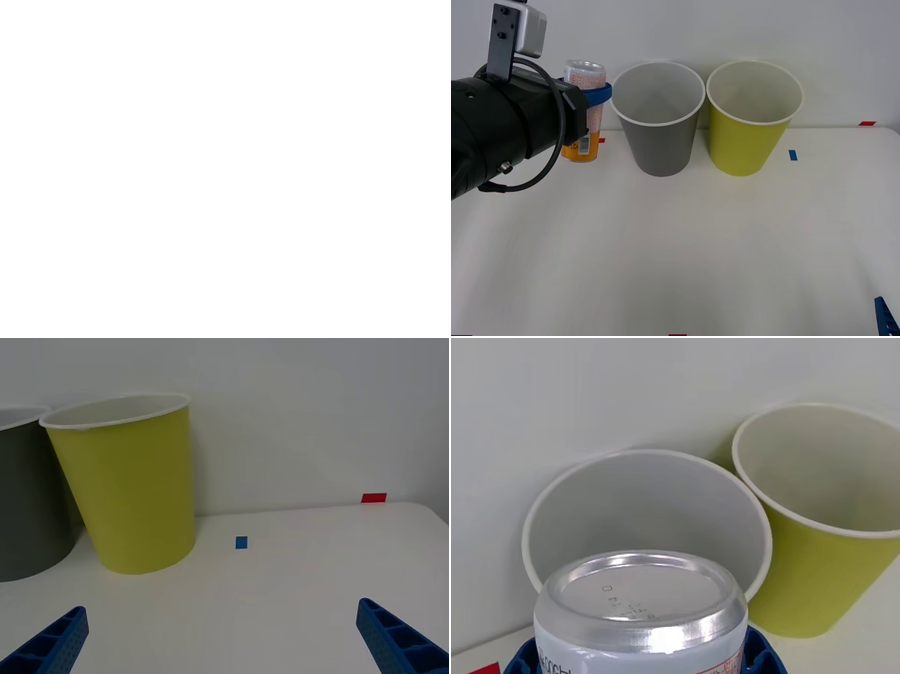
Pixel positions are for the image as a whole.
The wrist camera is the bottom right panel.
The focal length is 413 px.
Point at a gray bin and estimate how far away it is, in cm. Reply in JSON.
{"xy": [650, 511], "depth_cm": 45.2}
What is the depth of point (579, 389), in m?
0.35
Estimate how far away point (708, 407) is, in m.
0.43
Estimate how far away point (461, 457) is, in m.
0.34
